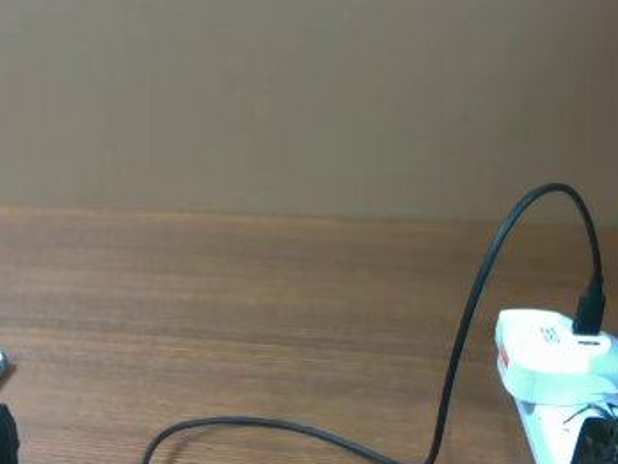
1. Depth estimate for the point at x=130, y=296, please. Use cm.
49.1 cm
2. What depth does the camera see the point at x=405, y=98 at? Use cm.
59.1 cm
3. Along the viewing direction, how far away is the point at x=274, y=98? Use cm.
59.8 cm
